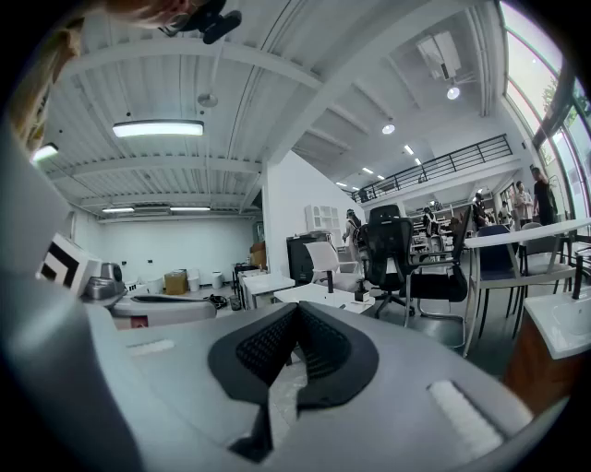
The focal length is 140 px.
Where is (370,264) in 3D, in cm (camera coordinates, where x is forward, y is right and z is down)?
(134.0, 77.0, 31.7)

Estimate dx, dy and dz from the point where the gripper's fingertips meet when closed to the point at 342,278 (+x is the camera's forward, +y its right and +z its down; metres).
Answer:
(1.335, 0.499, 0.440)

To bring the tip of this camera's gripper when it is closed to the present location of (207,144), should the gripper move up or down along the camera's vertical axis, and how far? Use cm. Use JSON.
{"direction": "up", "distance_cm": 144.1}

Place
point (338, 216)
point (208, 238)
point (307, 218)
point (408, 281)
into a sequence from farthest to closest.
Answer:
point (208, 238), point (338, 216), point (307, 218), point (408, 281)

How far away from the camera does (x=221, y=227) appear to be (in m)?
4.837

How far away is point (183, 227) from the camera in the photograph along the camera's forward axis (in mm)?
4223

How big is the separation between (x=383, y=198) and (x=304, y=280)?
17.283 ft

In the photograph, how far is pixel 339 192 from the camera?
4367 millimetres

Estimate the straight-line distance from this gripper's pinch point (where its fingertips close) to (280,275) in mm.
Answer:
1644

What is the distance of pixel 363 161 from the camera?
5.696m

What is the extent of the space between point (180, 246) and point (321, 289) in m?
5.291

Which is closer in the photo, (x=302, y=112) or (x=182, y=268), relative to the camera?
(x=302, y=112)

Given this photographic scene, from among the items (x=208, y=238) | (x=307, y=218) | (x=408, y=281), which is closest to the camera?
(x=408, y=281)

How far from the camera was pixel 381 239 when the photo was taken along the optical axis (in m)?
1.235

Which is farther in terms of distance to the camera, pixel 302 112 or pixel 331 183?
pixel 331 183

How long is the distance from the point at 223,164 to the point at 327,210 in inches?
106.84

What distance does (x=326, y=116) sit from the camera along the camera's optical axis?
409.7 cm

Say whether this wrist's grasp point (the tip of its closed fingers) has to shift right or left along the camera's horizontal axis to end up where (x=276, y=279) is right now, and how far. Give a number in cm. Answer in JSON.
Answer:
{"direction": "left", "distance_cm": 23.9}

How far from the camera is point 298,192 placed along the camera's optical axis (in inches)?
135.99

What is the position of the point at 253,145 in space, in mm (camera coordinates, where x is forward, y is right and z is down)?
(2057, -731, -1495)

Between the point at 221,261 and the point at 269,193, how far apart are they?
3.826 m

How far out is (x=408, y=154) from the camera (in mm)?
4749

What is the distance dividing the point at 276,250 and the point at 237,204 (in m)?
3.224

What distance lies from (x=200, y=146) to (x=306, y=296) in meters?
2.618

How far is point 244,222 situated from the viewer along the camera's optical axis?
17.185 ft

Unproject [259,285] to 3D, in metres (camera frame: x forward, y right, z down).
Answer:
(1.463, -0.420, 0.572)

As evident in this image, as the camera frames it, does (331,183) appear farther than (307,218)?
Yes
